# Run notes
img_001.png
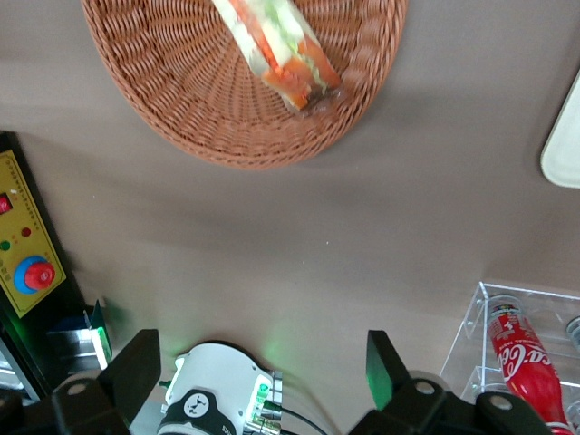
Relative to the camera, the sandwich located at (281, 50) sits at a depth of 25 centimeters.
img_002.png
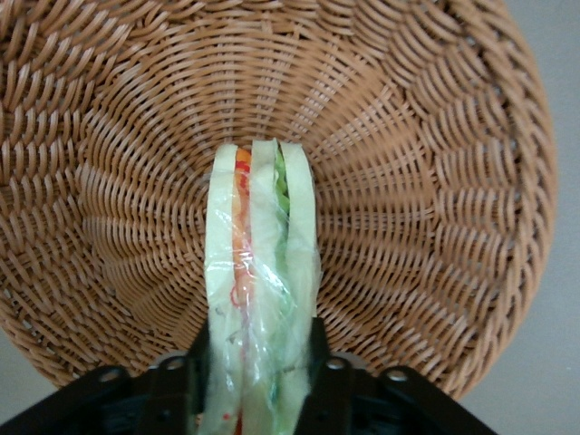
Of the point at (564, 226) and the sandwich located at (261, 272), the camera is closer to the sandwich located at (261, 272).
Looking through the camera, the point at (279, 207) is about 16 centimeters away.
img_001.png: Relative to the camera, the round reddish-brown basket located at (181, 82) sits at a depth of 39 centimeters.
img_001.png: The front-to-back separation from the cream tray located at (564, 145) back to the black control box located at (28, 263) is 17 centimeters.
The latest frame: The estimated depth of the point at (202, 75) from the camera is 19 centimeters.
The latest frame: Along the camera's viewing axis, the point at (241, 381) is 14 centimeters out.
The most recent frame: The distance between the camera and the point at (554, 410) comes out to 23 centimeters.
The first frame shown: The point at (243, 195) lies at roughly 46 centimeters from the camera.
